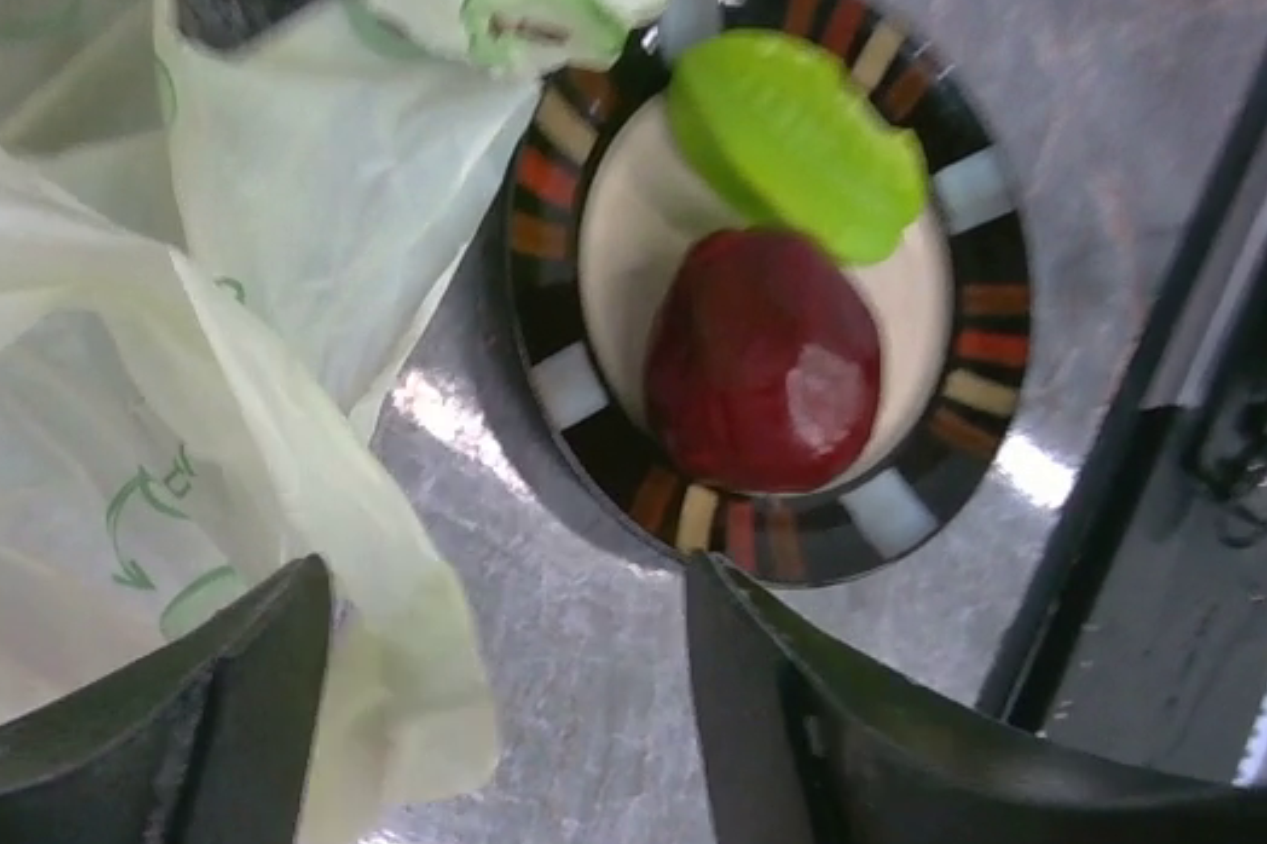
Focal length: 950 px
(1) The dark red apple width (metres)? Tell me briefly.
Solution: I'd put it at 0.070 m.
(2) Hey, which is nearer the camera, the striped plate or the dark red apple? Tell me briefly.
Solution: I'd say the dark red apple.
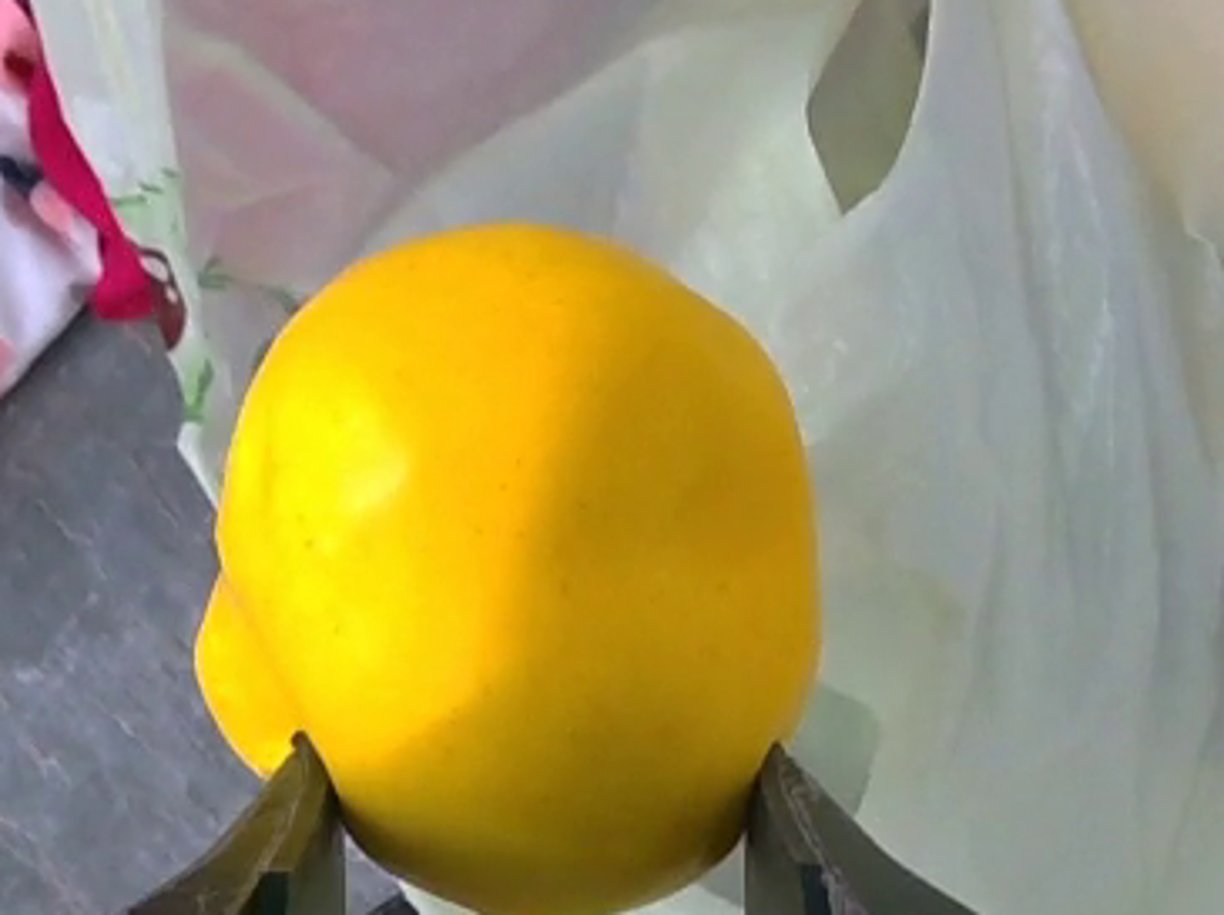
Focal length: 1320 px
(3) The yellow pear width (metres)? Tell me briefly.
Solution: I'd put it at 0.064 m.
